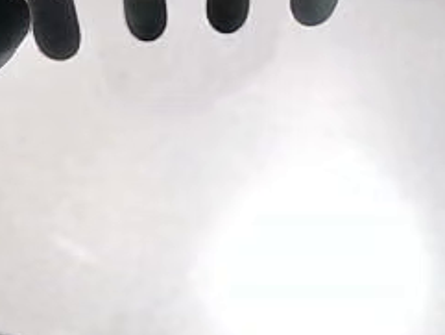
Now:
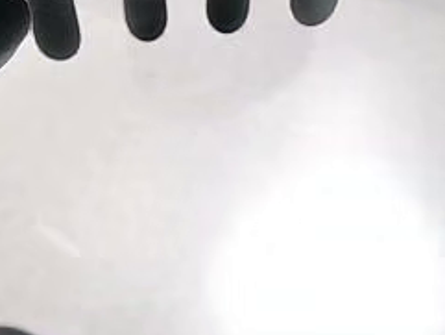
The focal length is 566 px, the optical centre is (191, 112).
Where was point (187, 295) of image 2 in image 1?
[171, 289]
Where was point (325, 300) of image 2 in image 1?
[307, 283]
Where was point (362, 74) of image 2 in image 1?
[328, 61]
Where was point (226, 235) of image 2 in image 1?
[205, 228]
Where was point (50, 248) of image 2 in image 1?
[31, 254]
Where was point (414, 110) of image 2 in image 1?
[381, 91]
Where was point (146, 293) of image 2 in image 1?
[130, 291]
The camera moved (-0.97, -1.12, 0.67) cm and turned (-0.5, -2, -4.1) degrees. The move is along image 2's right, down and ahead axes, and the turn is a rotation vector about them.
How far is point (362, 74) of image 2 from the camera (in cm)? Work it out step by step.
In image 1: (328, 61)
Lens distortion: small
Without the rotation = (328, 61) rotated by (0.5, 2, 4.1) degrees = (353, 66)
Disparity in x = 353 − 362 = -9 px, too small to triangulate
Depth ≈ 71.4 cm
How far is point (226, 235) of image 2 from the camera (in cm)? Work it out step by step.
In image 1: (205, 228)
Lens distortion: small
Without the rotation = (205, 228) rotated by (0.5, 2, 4.1) degrees = (217, 224)
Disparity in y = 224 − 235 = -11 px
Pixels from centre = 224 − 112 = 112 px
Depth = (focal length × move down − pixels from centre × move ahead) / disparity = (566 × (-1.12) − 112 × 0.67) / (-11) = (-633.92 − 75.04) / (-11) = -708.96 / (-11) = 64.5 cm
